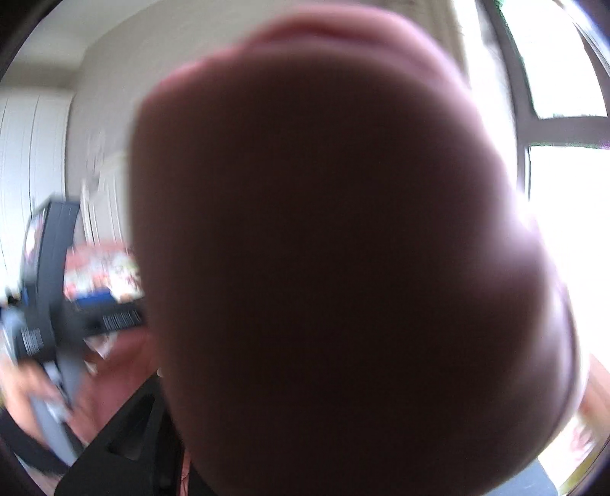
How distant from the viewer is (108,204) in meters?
1.258

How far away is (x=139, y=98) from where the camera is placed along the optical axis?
3.541 ft

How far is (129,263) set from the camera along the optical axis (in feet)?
1.881

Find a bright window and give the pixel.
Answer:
(564, 191)

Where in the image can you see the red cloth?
(336, 248)
